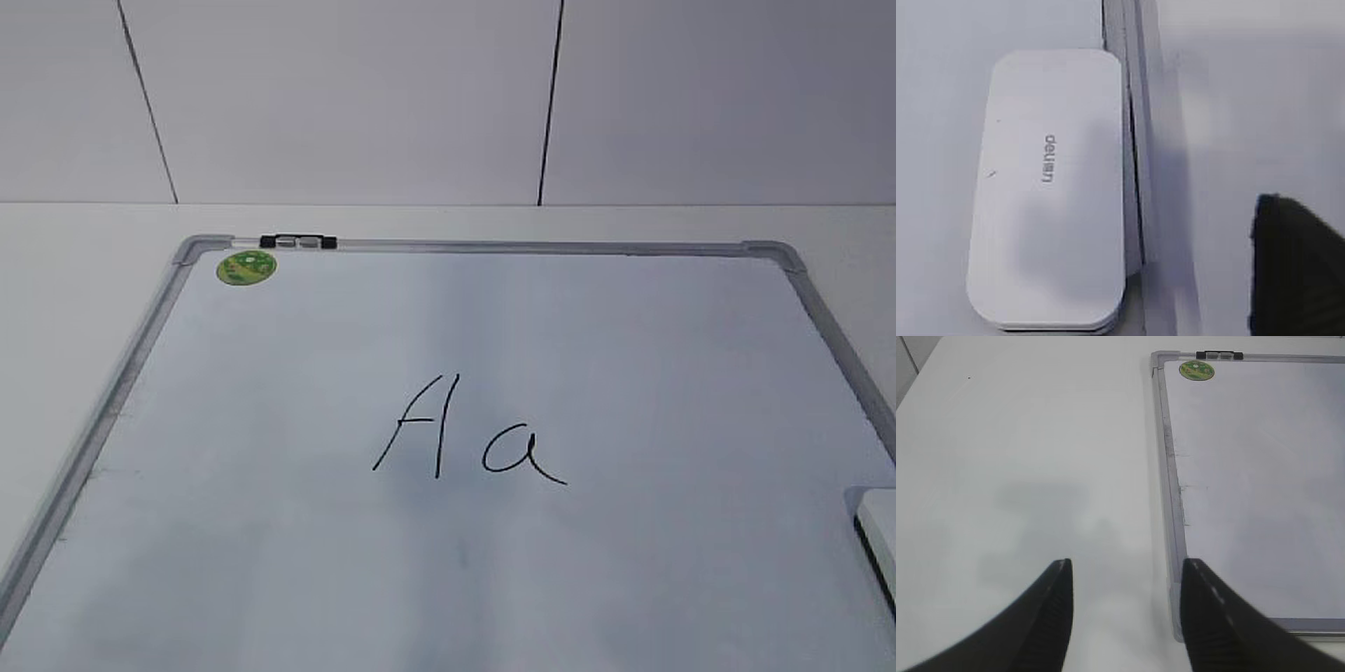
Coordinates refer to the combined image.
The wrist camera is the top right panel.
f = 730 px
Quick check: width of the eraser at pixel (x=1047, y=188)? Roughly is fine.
61 mm
